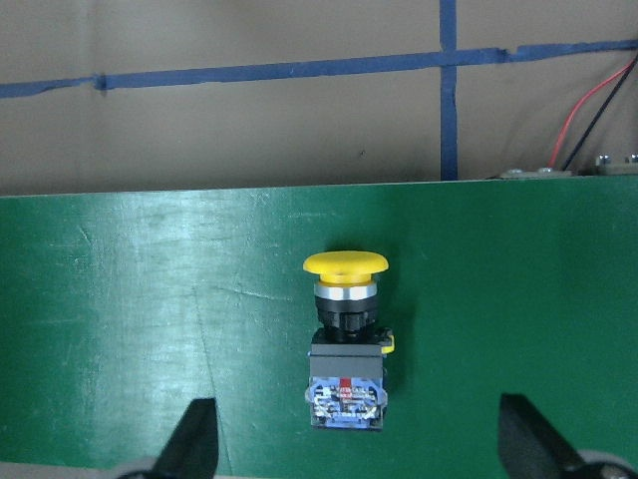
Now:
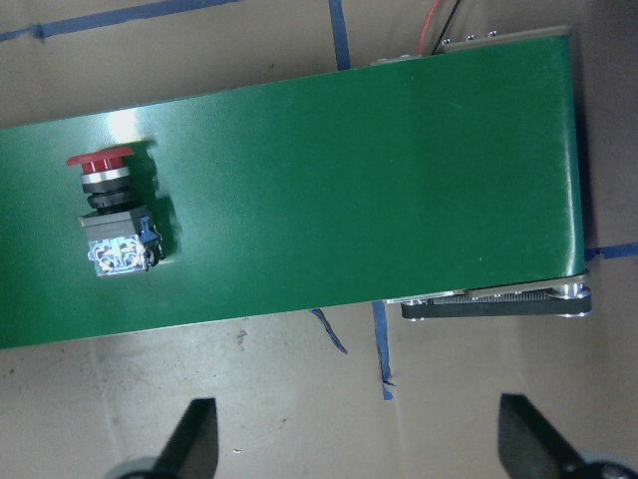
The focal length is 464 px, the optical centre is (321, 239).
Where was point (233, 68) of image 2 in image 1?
[316, 150]
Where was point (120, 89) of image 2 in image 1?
[181, 157]
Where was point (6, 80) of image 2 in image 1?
[56, 131]
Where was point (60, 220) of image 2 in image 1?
[84, 312]
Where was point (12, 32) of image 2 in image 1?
[72, 80]
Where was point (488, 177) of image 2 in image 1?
out of view
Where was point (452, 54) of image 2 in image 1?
[613, 177]
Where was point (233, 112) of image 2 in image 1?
[317, 213]
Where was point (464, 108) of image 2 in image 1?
[621, 247]
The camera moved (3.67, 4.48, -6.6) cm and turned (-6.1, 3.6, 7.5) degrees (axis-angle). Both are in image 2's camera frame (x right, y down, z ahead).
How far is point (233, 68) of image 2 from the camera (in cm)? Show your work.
In image 1: (316, 150)
Lens distortion: small
With the camera's turn undone = (316, 150) rotated by (6.1, -3.6, -7.5) degrees = (271, 101)
Parallax in x = 271 - 233 = 38 px
Pixels from centre = 271 - 321 = -50 px
Depth = (focal length * move right - pixels from centre * move ahead) / parallax = (464 * 3.67 - (-50) * (-6.6)) / 38 = (1702.88 - 330) / 38 = 1372.88 / 38 = 36.1 cm
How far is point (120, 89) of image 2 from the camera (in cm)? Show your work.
In image 1: (181, 157)
Lens distortion: small
With the camera's turn undone = (181, 157) rotated by (6.1, -3.6, -7.5) degrees = (132, 125)
Parallax in y = 125 - 89 = 36 px
Pixels from centre = 125 - 239 = -114 px
Depth = (focal length * move down - pixels from centre * move ahead) / parallax = (464 * 4.48 - (-114) * (-6.6)) / 36 = (2078.72 - 752.4) / 36 = 1326.32 / 36 = 36.8 cm
